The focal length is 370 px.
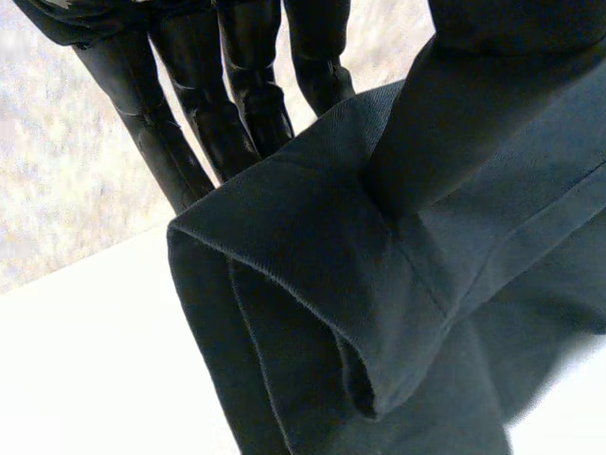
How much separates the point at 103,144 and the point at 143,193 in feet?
0.333

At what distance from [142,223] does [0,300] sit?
0.242 meters

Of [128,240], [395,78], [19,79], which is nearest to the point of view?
[19,79]

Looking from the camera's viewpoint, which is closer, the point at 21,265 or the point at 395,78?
the point at 21,265

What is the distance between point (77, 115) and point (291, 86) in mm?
374

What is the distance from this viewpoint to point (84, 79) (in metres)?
0.562

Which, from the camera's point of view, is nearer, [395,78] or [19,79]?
[19,79]

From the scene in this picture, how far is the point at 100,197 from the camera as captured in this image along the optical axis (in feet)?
2.049

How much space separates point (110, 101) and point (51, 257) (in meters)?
0.277

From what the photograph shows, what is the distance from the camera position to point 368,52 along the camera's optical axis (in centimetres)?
77.8

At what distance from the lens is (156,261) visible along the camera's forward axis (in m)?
0.591

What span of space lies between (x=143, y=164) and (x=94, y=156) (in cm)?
7.5

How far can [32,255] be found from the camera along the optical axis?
60.4 centimetres

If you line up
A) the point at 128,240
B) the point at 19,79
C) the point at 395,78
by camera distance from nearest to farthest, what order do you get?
the point at 19,79 < the point at 128,240 < the point at 395,78

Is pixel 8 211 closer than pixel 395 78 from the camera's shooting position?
Yes

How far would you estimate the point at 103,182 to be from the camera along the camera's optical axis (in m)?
0.619

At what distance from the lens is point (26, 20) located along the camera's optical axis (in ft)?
1.681

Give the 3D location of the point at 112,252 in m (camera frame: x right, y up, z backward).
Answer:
(-0.330, -0.038, -0.636)

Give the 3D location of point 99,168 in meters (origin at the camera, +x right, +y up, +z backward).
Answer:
(-0.337, 0.103, -0.610)

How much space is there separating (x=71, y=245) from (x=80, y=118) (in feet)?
0.700

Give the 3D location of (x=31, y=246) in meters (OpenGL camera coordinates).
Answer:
(-0.443, -0.026, -0.600)

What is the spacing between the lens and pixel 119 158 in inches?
24.37

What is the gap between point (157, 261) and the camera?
590mm
